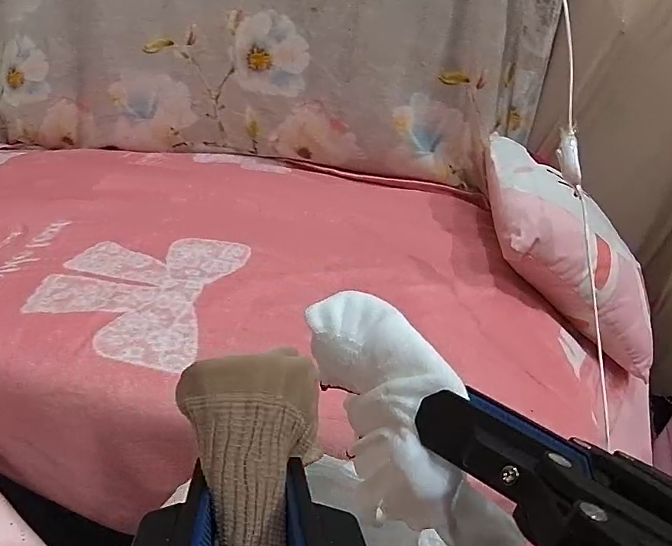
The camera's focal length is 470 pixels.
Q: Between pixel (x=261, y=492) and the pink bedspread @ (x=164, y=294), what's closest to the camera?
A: Pixel (x=261, y=492).
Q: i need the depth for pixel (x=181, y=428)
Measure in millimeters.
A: About 375 millimeters.
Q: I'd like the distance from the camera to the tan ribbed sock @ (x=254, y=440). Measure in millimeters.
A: About 97 millimeters.
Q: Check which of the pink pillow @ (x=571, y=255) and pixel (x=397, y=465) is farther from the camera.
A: The pink pillow @ (x=571, y=255).
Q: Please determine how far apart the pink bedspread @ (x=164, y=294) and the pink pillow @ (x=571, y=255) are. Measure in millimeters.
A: About 535 millimeters.
